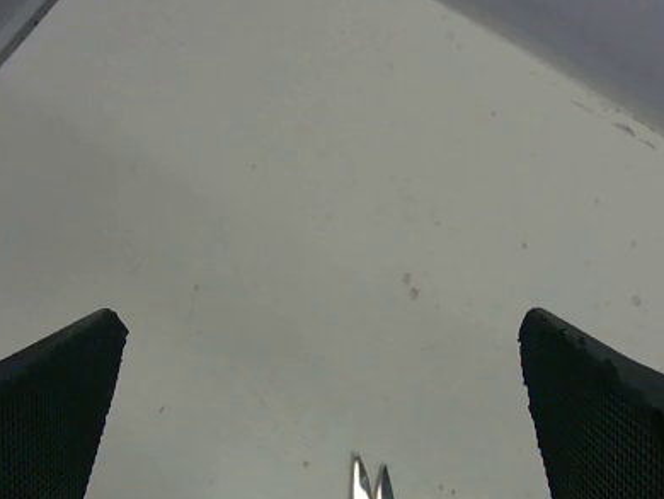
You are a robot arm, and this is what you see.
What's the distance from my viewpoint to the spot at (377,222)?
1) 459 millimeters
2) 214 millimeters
1
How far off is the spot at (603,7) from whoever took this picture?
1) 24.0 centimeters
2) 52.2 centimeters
2
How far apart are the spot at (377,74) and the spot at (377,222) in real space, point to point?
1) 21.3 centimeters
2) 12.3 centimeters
2
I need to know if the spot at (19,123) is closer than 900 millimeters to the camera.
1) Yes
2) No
1
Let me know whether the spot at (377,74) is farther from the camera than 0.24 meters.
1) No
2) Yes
2
